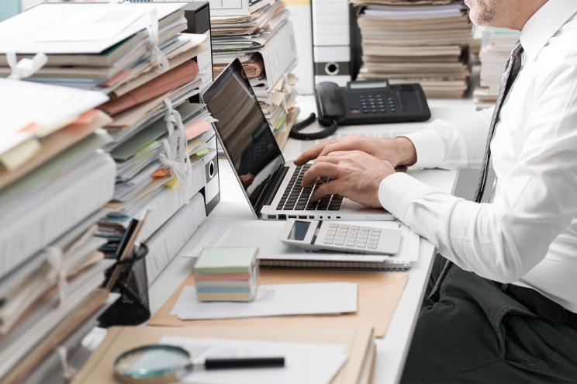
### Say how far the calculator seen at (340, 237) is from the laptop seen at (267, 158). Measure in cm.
29.4 cm.

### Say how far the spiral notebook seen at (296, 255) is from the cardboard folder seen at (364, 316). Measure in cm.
15.5 cm.

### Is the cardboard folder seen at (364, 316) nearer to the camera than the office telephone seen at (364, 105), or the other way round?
The cardboard folder.

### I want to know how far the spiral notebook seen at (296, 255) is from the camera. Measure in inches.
59.2 in.

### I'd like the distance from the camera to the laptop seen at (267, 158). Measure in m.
1.780 m.

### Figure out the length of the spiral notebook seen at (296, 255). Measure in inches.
11.6 in.

